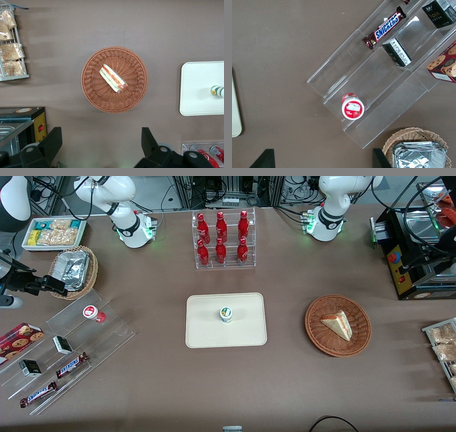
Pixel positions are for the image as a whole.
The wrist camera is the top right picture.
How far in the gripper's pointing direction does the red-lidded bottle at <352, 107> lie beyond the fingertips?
248 mm

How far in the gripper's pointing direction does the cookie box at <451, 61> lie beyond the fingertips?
199 mm

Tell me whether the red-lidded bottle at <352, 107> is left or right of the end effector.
right

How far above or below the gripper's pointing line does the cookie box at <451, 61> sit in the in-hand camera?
up by 92 mm

